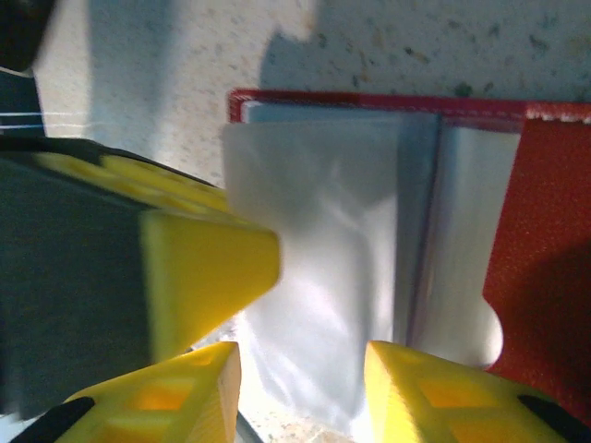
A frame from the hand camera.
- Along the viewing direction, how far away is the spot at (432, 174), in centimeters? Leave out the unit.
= 8.4
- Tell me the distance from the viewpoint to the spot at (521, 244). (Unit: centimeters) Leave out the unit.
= 7.3
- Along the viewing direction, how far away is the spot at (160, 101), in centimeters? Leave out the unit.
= 19.9
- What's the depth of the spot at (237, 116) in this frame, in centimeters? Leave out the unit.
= 14.6
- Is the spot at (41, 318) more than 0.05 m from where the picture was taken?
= yes
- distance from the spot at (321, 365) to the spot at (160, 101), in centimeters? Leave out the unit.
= 16.2
